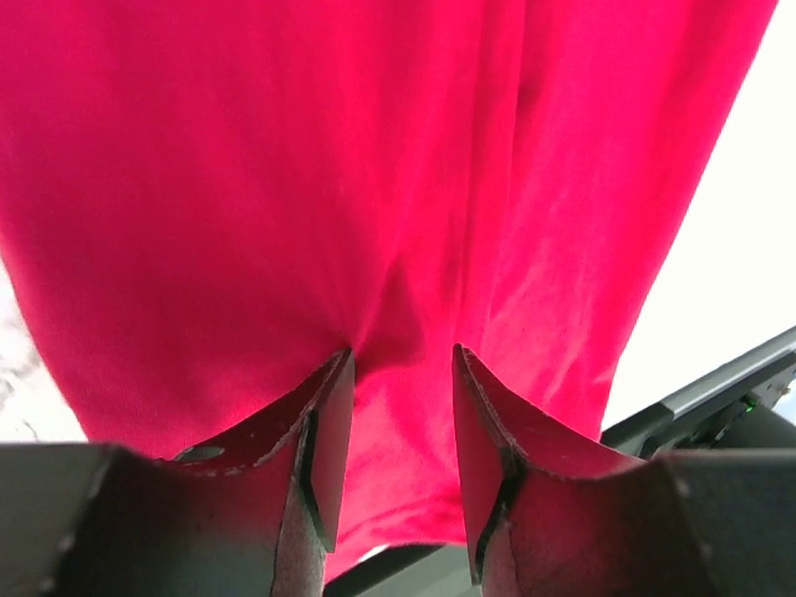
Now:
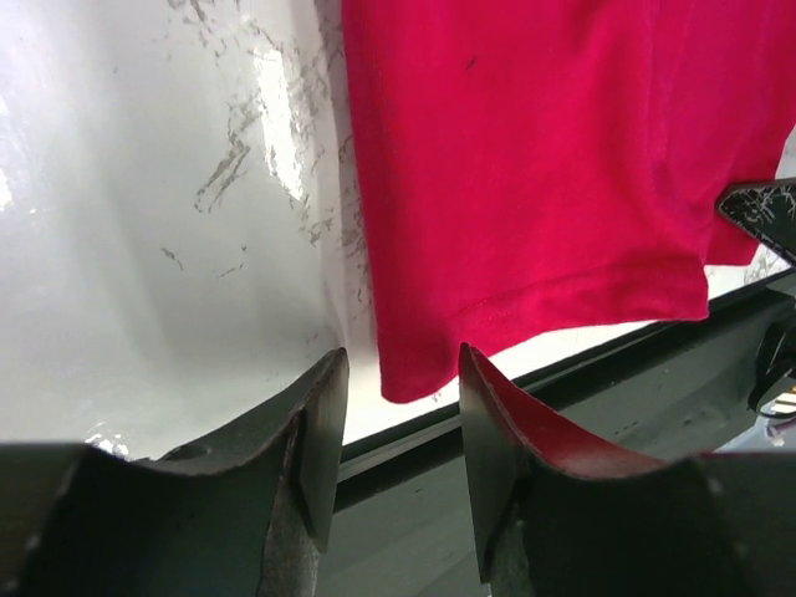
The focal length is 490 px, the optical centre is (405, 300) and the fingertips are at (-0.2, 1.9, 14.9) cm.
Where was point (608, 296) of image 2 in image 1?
[432, 518]
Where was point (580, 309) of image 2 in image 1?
[407, 530]
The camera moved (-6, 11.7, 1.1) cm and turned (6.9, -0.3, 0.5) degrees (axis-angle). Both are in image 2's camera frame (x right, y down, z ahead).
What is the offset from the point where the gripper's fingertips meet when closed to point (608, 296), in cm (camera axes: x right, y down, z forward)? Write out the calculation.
Same point in image 1: (432, 518)
Lens distortion: small
Without the rotation = (432, 518) rotated by (-6.9, 0.3, -0.5) degrees = (439, 593)
Parallax in y = 593 - 296 = 297 px
Pixels from centre = 593 - 300 = 293 px
Depth = (focal length * move down - pixels from centre * move ahead) / parallax = (490 * 11.7 - 293 * 1.1) / 297 = (5733 - 322.3) / 297 = 5410.7 / 297 = 18.2 cm
Right of the camera = (x - centre x) * depth / focal length = (608 - 405) * 18.2 / 490 = 7.5 cm
Down from the camera = (y - centre y) * depth / focal length = (296 - 300) * 18.2 / 490 = -0.1 cm
From the fingertips = (right, down, depth) - fingertips = (7.5, -0.1, 18.2) - (-0.2, 1.9, 14.9) = (7.7, -2.0, 3.3) cm
If I closed now, would that point be between the fingertips? no
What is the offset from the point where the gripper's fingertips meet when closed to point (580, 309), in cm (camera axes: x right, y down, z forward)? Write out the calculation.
Same point in image 1: (407, 530)
Lens distortion: small
Without the rotation = (407, 530) rotated by (-6.9, 0.3, -0.5) degrees = (412, 607)
Parallax in y = 607 - 309 = 298 px
Pixels from centre = 607 - 300 = 307 px
Depth = (focal length * move down - pixels from centre * move ahead) / parallax = (490 * 11.7 - 307 * 1.1) / 298 = (5733 - 337.7) / 298 = 5395.3 / 298 = 18.1 cm
Right of the camera = (x - centre x) * depth / focal length = (580 - 405) * 18.1 / 490 = 6.5 cm
Down from the camera = (y - centre y) * depth / focal length = (309 - 300) * 18.1 / 490 = 0.3 cm
From the fingertips = (right, down, depth) - fingertips = (6.5, 0.3, 18.1) - (-0.2, 1.9, 14.9) = (6.7, -1.6, 3.2) cm
If I closed now, would that point be between the fingertips? no
